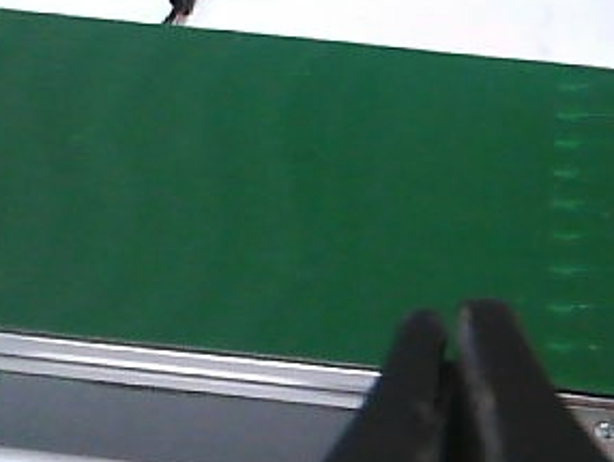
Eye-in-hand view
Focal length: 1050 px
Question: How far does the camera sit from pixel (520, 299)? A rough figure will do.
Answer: 33 cm

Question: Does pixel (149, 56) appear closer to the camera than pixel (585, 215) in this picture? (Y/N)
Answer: N

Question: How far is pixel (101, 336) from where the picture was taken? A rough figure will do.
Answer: 34 cm

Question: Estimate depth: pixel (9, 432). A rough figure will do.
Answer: 39 cm

